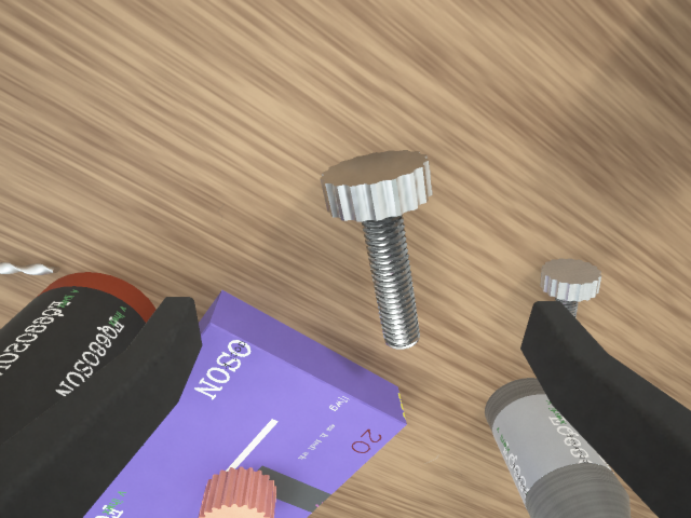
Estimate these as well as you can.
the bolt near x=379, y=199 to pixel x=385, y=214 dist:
8 millimetres
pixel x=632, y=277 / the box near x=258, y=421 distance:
232 millimetres
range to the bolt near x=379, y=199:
169 millimetres
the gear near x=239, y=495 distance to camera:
241 millimetres
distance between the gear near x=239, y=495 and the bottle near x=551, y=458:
174 millimetres
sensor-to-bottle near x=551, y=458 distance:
231 millimetres
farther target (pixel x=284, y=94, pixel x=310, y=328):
pixel x=310, y=328
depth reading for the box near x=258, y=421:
240 millimetres
